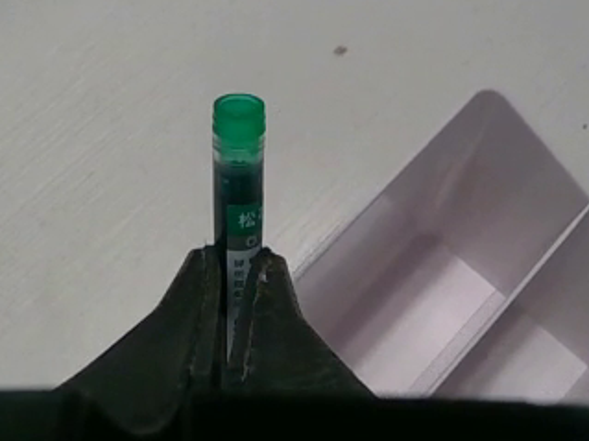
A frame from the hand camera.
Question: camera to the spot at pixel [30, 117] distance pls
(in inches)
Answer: 14.4 inches

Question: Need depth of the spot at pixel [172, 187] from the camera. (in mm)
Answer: 353 millimetres

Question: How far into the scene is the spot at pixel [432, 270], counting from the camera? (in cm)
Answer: 33.5 centimetres

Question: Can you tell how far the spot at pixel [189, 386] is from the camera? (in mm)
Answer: 81 millimetres

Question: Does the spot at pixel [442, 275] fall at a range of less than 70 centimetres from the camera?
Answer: yes

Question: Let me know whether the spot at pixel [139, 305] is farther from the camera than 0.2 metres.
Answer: yes

